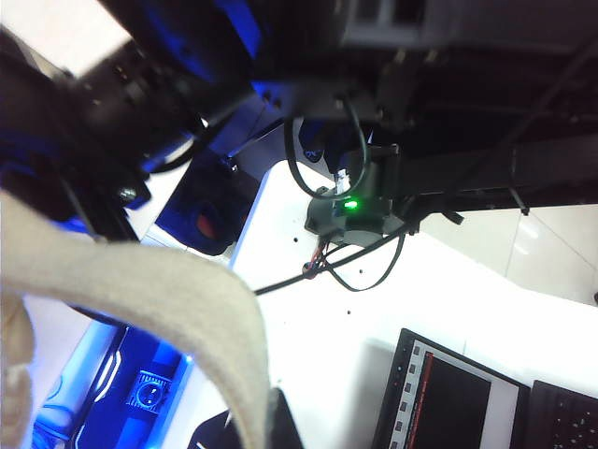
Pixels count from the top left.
**Question:** Can you tell if the spot at pixel column 336, row 370 is closer to the camera than the spot at pixel column 194, row 40? Return a boolean.
**Answer:** false

**Question:** How far off is the spot at pixel column 525, row 108 from the spot at pixel column 230, row 83?
**Answer:** roughly 5.3 inches

**Question:** How much distance separates the camera from the spot at pixel column 230, row 83?
**Answer:** roughly 8.0 inches

**Question:** Say the depth of the spot at pixel column 523, row 60.
**Answer:** roughly 6.9 inches

**Question:** The spot at pixel column 290, row 108 — depth?
**Answer:** roughly 7.8 inches

**Question:** What's the distance from my viewpoint to the spot at pixel column 525, row 108?
**Answer:** roughly 7.3 inches

**Question:** Give me the range from the camera to the spot at pixel column 448, row 52.
**Answer:** roughly 6.8 inches

**Question:** Give an estimate of the distance between the spot at pixel column 448, row 52 and the spot at pixel column 336, row 370.
**Answer:** roughly 15.0 inches

